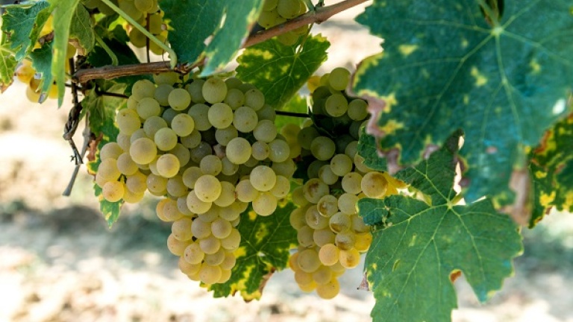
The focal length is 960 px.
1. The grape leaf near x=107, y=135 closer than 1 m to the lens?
Yes.
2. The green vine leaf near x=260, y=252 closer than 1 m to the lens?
Yes.
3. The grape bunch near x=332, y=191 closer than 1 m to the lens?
Yes.
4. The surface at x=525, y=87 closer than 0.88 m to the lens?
Yes.
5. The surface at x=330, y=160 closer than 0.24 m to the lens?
No.
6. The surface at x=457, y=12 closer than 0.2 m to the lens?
No.
